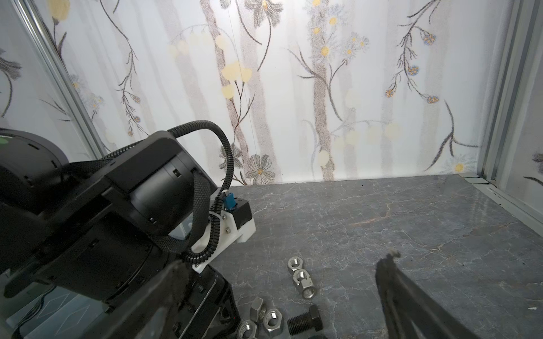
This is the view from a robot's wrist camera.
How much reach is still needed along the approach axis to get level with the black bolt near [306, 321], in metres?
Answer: approx. 0.064 m
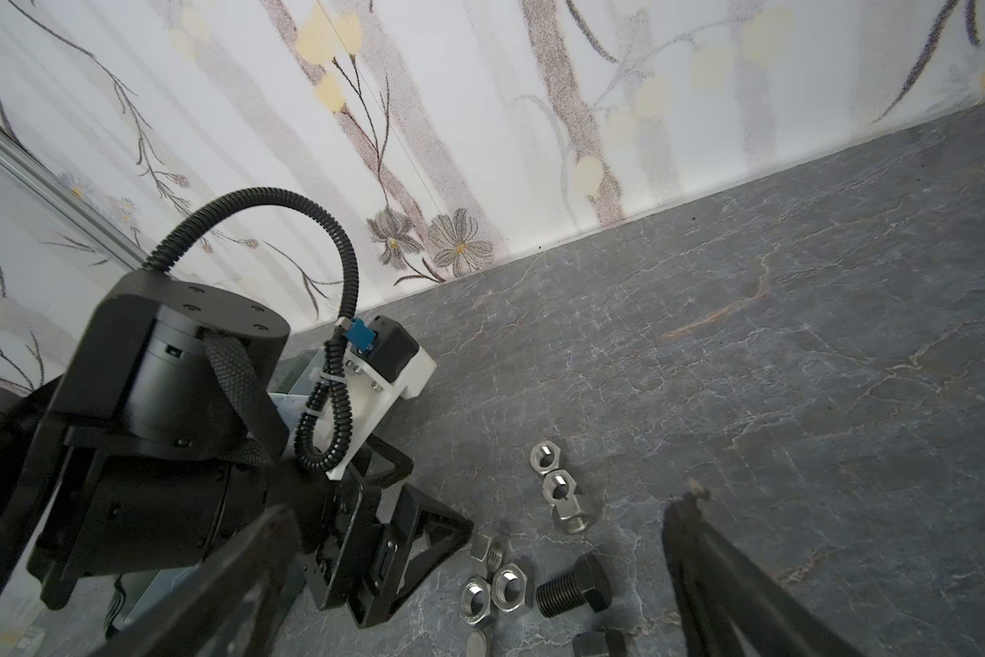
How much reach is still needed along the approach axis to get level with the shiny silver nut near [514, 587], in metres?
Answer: approx. 0.083 m
